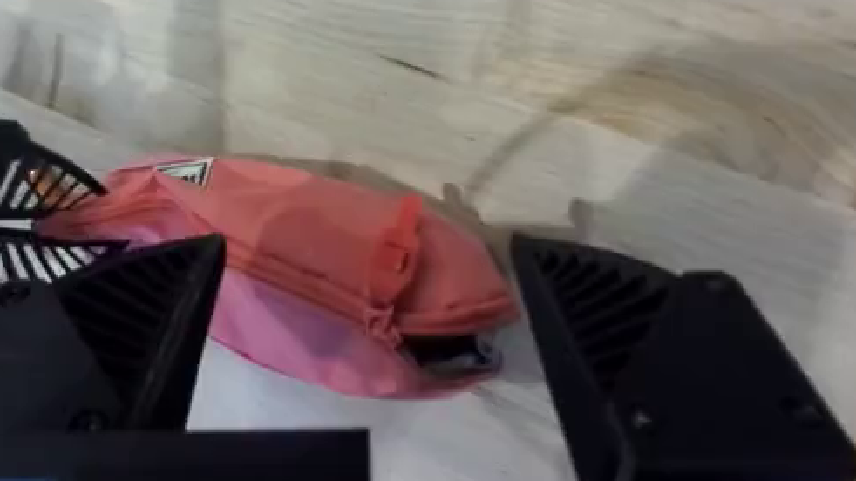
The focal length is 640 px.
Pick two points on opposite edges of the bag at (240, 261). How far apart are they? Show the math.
Real size ≈ 19.5 cm
Edges: (48, 218), (507, 323)
Size in pixels = √((507 − 48)² + (323 − 218)²) = 471 px
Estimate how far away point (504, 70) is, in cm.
28.4
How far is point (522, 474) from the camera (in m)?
0.298
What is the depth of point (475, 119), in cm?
29.1
